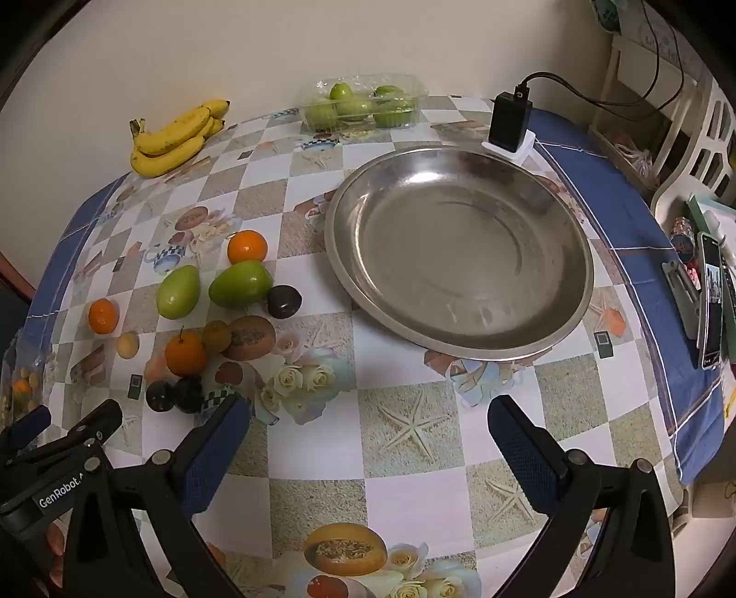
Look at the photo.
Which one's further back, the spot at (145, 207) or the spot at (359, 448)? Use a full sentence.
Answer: In terms of distance to the camera, between the spot at (145, 207) and the spot at (359, 448) the larger belongs to the spot at (145, 207).
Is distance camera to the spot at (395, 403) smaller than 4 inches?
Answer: Nope.
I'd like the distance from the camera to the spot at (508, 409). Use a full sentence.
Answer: The camera's distance to the spot at (508, 409) comes out to 3.4 inches.
